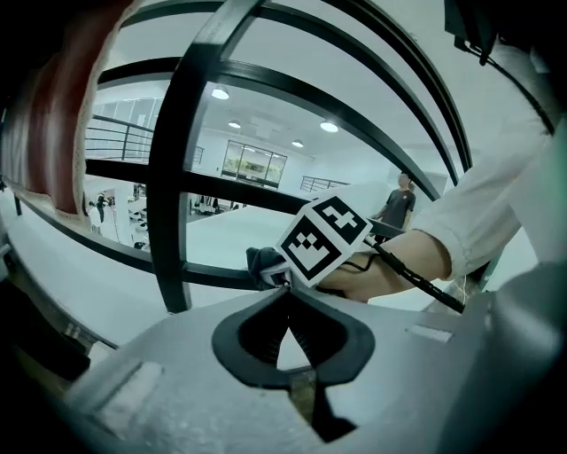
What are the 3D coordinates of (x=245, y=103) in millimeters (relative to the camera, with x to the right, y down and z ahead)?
(-1724, -4995, 4276)

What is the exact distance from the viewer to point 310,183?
6873mm

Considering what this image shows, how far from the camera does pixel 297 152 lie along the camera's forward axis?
703.4 centimetres

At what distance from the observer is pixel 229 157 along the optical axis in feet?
21.98

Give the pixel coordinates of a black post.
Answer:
(182, 176)

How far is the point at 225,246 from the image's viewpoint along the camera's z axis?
71.57 inches

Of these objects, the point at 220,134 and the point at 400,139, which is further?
the point at 220,134

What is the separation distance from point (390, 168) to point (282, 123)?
5075 millimetres

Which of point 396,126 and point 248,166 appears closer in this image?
point 396,126

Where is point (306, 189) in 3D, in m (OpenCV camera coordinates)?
(1.032, -1.984, 7.378)

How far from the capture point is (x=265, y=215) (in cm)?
180.0

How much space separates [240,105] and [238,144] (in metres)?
2.32

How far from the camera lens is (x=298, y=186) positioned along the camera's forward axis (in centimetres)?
811.4

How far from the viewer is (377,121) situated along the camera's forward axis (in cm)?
283.4

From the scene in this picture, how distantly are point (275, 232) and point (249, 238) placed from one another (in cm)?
37.4

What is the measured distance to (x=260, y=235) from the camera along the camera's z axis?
6.162ft

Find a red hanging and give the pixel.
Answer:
[63,114]

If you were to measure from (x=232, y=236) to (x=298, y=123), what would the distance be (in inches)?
233.87

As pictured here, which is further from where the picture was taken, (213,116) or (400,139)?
(213,116)
